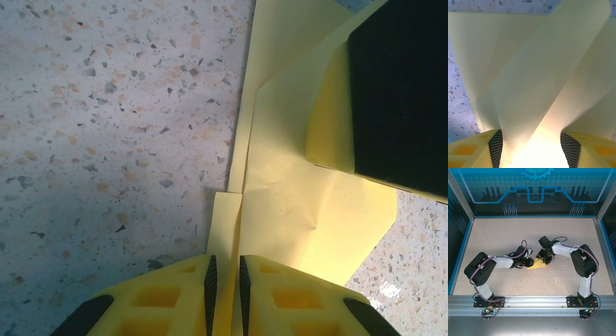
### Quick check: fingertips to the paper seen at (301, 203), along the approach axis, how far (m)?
Something like 0.026 metres.

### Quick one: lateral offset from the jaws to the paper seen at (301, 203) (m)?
0.030 metres right, more or less.

